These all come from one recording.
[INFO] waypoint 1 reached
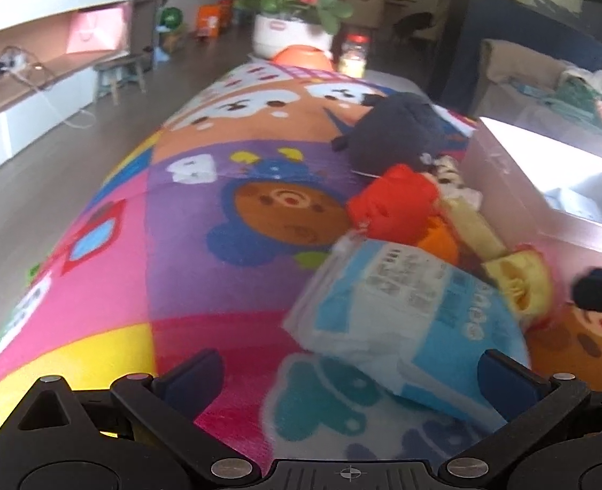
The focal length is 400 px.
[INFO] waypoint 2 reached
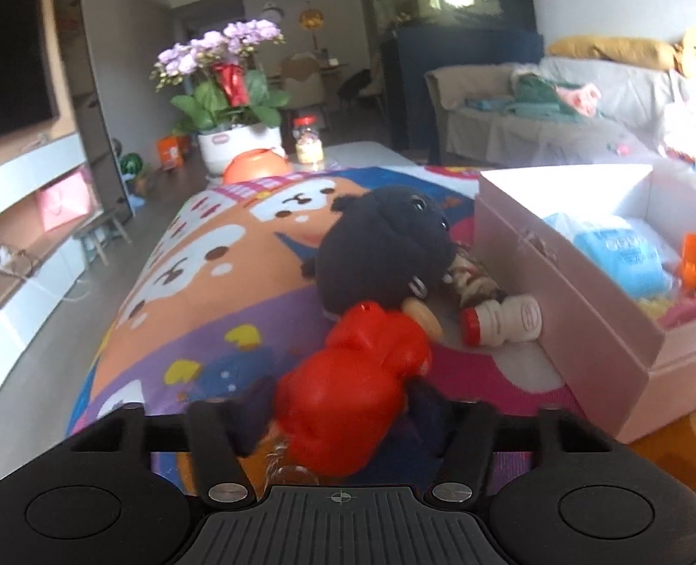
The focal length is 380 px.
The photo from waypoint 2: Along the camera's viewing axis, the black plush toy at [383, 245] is 19.3 cm out.
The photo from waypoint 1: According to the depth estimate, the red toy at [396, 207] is 23.8 cm from the camera.
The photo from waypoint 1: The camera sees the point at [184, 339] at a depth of 17.5 cm.
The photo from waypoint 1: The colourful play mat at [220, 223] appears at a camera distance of 25.3 cm.
